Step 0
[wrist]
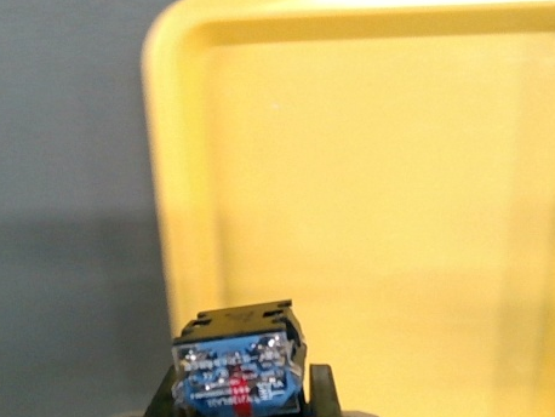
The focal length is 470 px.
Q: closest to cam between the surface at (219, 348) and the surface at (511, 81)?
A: The surface at (219, 348)
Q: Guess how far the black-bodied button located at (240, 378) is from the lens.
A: 0.124 meters
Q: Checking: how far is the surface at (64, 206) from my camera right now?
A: 0.301 meters
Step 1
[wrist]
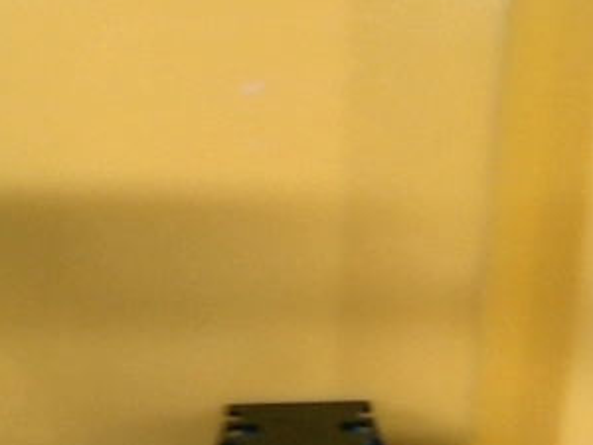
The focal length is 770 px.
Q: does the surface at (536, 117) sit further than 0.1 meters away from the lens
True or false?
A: True
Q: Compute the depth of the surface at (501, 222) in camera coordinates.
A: 0.160 meters
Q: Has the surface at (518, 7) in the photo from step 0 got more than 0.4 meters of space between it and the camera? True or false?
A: False
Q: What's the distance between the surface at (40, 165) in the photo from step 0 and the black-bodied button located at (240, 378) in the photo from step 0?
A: 0.233 meters
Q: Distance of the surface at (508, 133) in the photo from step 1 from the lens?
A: 0.156 meters
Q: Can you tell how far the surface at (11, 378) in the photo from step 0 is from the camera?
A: 0.331 meters
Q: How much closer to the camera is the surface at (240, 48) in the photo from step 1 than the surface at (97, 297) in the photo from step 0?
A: 0.164 meters
